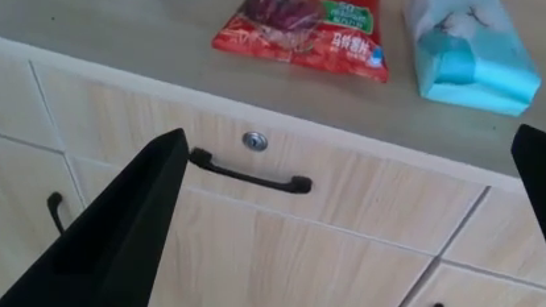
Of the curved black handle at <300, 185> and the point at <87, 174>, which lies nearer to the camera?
curved black handle at <300, 185>
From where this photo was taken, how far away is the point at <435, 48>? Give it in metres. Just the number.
0.417
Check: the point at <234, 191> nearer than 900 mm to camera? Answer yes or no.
Yes
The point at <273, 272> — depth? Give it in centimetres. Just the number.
64.5
